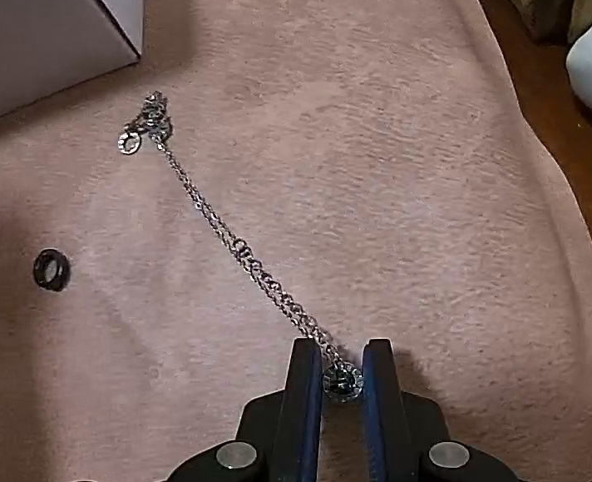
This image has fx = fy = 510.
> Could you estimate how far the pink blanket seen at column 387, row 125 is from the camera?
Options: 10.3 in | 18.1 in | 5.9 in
5.9 in
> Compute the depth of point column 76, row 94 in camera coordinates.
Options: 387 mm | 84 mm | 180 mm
180 mm
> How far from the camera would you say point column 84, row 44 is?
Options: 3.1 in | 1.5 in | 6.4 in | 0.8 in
6.4 in
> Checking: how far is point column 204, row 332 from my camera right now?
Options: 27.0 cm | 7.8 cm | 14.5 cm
14.5 cm
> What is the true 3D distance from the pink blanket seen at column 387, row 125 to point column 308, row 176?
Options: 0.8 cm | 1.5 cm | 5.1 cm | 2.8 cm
2.8 cm
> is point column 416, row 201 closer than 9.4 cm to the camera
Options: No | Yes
No
